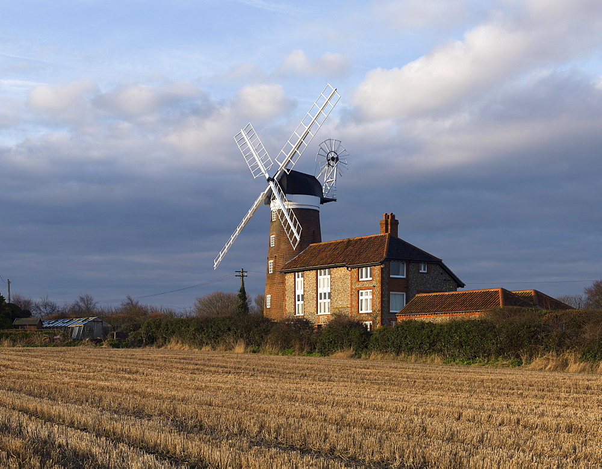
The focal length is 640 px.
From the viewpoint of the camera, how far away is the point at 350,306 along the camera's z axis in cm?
4800

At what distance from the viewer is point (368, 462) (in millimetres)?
7660

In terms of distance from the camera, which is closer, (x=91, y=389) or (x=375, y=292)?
(x=91, y=389)

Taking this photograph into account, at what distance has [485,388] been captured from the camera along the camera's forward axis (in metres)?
16.8

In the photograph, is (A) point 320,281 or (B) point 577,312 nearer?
(B) point 577,312

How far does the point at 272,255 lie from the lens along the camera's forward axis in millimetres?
58031

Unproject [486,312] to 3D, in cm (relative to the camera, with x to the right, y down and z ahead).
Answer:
(948, 398, 3272)

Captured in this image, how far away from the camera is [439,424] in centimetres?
992

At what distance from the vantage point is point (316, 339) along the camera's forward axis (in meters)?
37.3

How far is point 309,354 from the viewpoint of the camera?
36.9 m

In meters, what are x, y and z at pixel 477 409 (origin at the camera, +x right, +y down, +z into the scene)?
(3.36, 3.32, 12.16)

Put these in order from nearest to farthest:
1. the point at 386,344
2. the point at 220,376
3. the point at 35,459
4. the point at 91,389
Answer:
the point at 35,459 → the point at 91,389 → the point at 220,376 → the point at 386,344

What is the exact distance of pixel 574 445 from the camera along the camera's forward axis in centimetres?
869

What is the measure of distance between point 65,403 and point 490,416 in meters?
7.87

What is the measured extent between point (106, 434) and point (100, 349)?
116 feet

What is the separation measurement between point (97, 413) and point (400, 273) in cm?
3787

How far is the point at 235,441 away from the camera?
329 inches

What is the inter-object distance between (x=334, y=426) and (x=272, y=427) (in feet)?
3.03

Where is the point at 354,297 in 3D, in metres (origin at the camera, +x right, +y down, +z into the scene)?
(4.04, 4.69, 47.91)

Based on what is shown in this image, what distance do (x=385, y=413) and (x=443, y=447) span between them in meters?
3.18

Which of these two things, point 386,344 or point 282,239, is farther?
point 282,239

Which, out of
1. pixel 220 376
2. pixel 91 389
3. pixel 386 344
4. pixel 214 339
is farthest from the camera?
pixel 214 339

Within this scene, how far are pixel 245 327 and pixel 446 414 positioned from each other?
1244 inches
